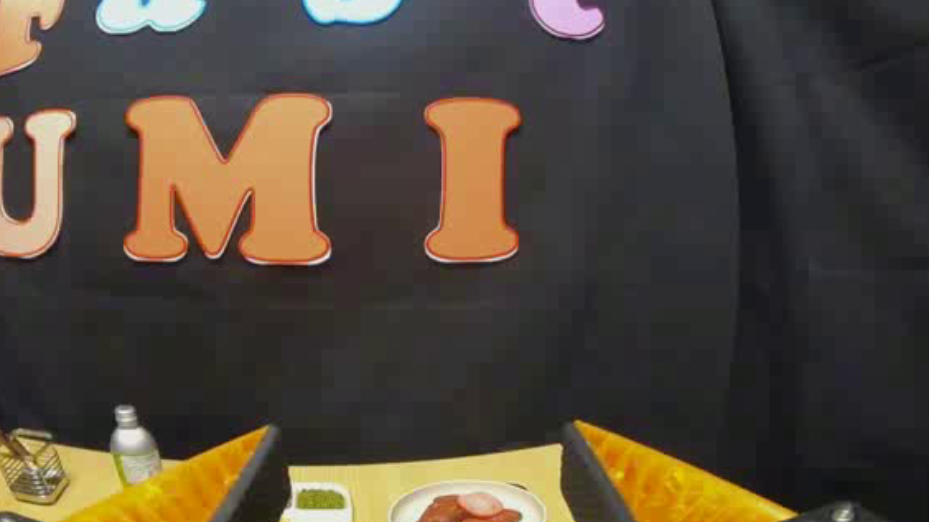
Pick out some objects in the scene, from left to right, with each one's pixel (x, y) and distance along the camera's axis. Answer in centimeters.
1. clear glass bottle: [137, 458], 52.5 cm
2. orange letter: [270, 163], 84.9 cm
3. orange letter: [471, 228], 89.3 cm

